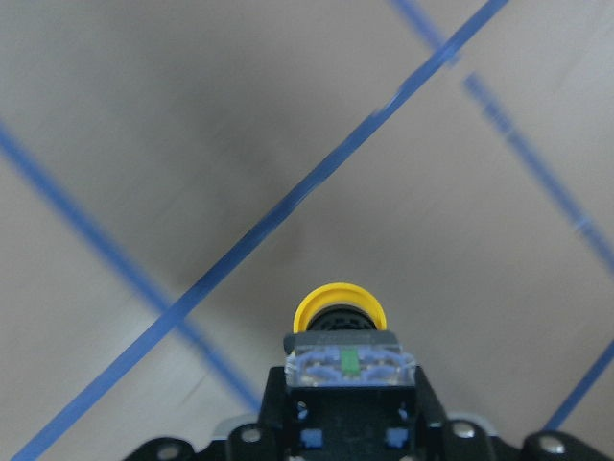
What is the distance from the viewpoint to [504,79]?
315 mm

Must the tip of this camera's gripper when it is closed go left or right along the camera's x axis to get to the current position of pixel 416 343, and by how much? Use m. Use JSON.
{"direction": "right", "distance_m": 0.059}

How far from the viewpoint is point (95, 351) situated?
25.8cm

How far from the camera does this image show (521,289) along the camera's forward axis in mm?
312

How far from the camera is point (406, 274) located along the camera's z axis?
0.297m

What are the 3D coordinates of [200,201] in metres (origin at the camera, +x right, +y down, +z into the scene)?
(-0.067, -0.019, 0.273)

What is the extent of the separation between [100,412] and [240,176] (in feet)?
0.528

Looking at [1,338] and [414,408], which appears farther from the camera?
[1,338]

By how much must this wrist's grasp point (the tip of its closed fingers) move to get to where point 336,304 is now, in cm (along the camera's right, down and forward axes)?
(-0.2, -2.8, 1.8)

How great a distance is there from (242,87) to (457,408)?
254mm

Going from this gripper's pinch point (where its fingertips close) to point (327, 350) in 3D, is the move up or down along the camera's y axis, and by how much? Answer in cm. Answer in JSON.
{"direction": "up", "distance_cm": 2.1}

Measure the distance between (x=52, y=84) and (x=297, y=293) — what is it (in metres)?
0.192

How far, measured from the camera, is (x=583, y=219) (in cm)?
32.3

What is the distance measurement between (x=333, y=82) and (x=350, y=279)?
12.9 cm

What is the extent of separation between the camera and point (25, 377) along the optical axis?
0.250 metres

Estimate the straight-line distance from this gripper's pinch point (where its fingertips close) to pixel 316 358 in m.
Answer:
0.033

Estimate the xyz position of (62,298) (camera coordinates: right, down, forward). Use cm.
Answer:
(-14.2, 3.8, 25.6)

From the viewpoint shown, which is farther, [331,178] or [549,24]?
[549,24]

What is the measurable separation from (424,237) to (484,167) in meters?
0.066

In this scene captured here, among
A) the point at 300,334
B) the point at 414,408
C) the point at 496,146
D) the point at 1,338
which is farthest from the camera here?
the point at 496,146

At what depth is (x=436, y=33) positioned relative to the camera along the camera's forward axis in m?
0.307

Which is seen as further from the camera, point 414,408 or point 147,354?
point 147,354

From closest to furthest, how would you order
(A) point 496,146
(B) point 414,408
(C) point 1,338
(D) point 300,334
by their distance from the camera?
(B) point 414,408 → (D) point 300,334 → (C) point 1,338 → (A) point 496,146

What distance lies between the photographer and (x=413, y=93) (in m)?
0.302

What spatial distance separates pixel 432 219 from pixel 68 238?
0.747 ft

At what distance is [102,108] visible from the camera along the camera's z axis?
0.869 feet

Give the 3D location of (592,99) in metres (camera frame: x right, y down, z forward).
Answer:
(0.209, -0.098, 0.328)
